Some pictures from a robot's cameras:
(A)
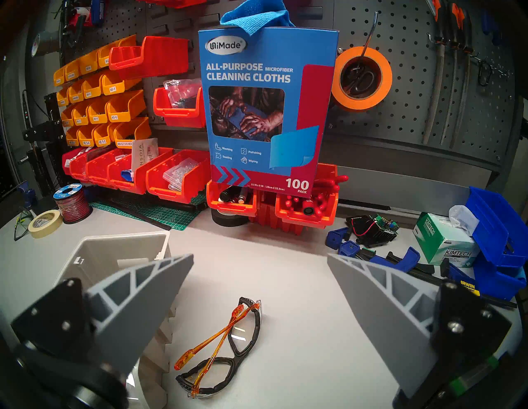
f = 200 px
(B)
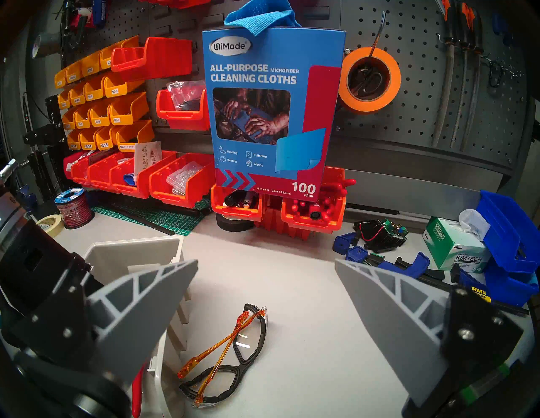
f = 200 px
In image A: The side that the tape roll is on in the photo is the right.
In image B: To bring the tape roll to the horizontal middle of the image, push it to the left.
